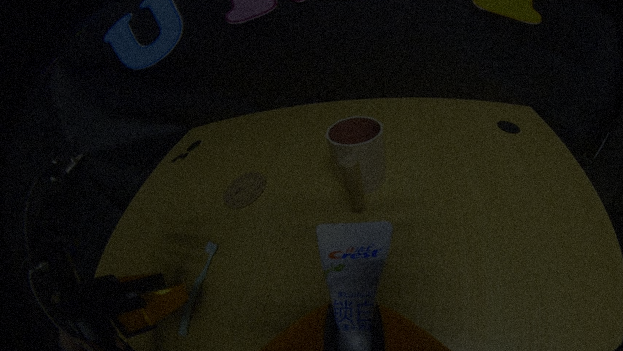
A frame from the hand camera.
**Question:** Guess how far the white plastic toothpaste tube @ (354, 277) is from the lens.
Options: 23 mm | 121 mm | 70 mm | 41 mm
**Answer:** 121 mm

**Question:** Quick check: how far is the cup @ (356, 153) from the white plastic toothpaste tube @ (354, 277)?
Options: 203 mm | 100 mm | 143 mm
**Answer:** 203 mm

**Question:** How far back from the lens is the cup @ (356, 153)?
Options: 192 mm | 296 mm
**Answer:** 296 mm

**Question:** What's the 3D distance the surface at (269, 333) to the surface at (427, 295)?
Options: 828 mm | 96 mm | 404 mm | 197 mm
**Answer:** 197 mm

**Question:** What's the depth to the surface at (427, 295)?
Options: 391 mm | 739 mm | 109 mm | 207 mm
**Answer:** 207 mm

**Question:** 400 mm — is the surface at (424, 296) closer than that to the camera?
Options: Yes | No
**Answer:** Yes

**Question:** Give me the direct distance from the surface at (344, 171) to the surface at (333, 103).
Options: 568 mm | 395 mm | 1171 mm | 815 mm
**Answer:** 395 mm

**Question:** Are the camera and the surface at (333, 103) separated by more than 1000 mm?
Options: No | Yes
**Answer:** No

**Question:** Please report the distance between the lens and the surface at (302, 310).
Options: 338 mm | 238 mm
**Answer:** 238 mm

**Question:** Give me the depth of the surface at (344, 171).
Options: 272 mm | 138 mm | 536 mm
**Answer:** 272 mm

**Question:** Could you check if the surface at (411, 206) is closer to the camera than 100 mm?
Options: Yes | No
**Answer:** No

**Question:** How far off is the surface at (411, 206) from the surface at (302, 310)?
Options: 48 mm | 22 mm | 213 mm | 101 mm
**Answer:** 213 mm

